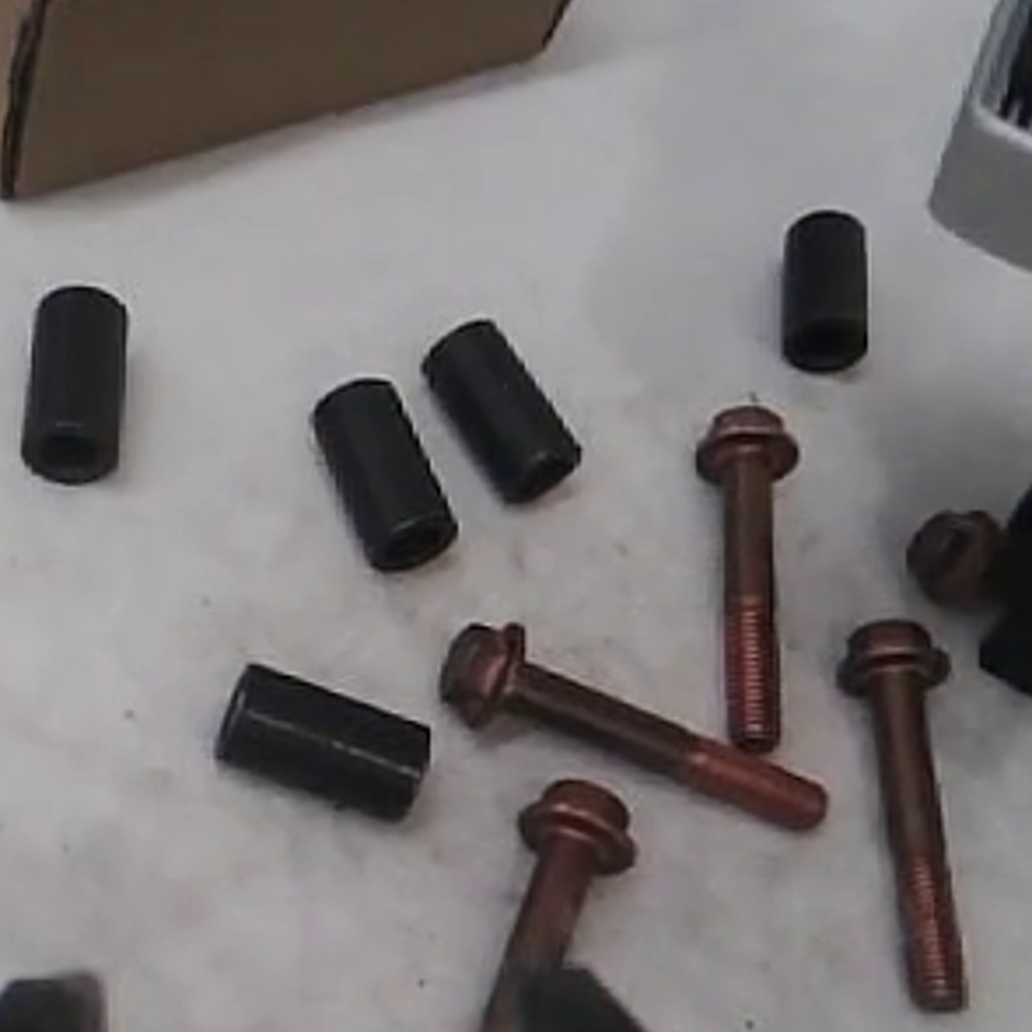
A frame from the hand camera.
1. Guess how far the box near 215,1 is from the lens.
Approx. 33 cm.
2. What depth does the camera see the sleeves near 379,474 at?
Approx. 32 cm.
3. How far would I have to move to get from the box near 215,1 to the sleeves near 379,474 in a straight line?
Approx. 10 cm.
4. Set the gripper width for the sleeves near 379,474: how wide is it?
Approx. 2 cm.
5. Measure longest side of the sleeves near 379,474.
Approx. 4 cm.
